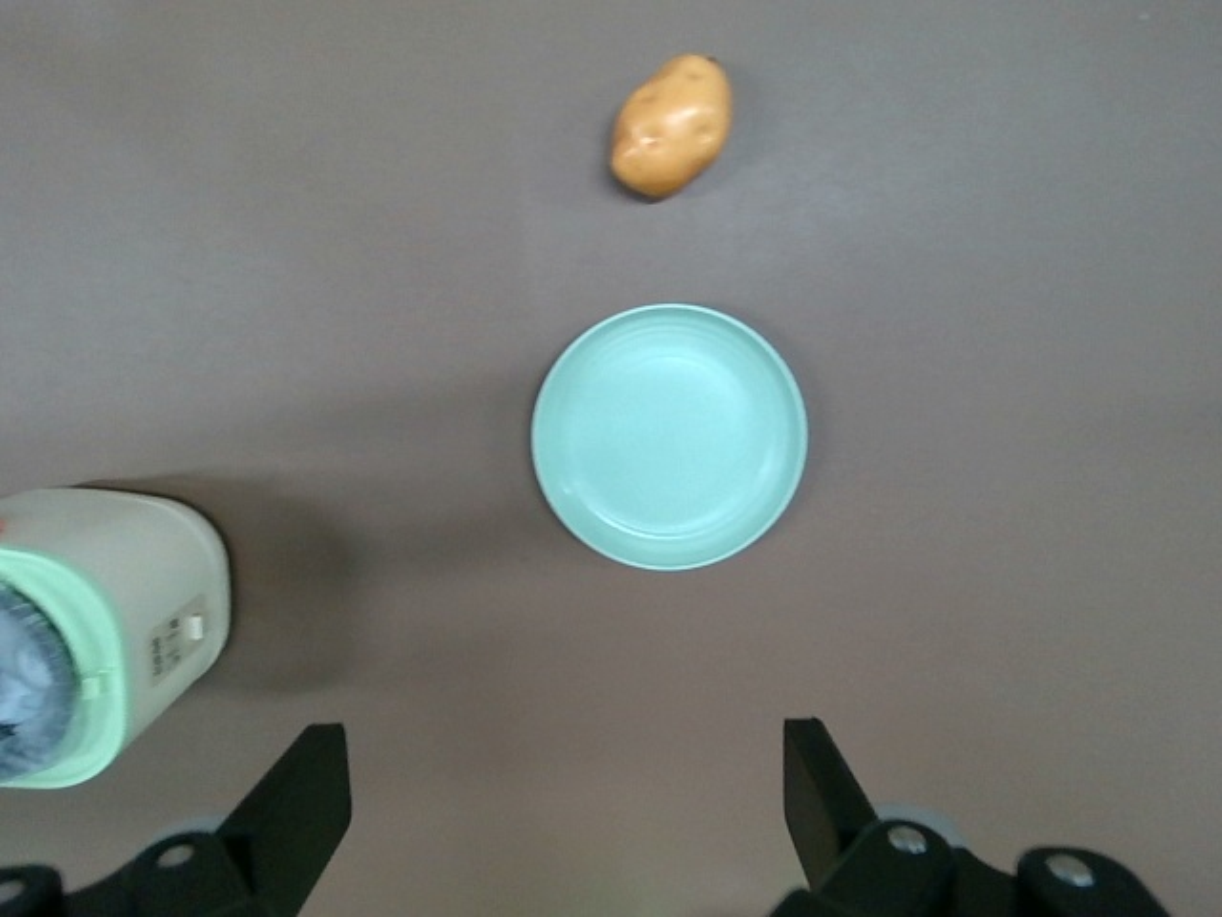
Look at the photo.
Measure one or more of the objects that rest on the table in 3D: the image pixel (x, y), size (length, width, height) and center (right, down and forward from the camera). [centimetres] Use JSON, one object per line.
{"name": "turquoise plate", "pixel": [667, 436], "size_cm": [19.7, 19.4, 1.9], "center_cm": [4.4, -1.4, 55.5]}

